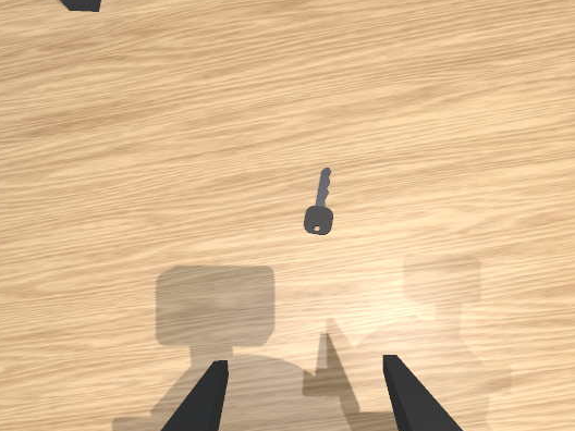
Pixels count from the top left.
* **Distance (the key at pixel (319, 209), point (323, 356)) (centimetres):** 10.2
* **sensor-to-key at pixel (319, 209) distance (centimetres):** 35.9
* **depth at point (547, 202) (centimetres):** 34.3
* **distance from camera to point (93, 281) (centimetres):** 37.3
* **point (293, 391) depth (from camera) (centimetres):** 34.0
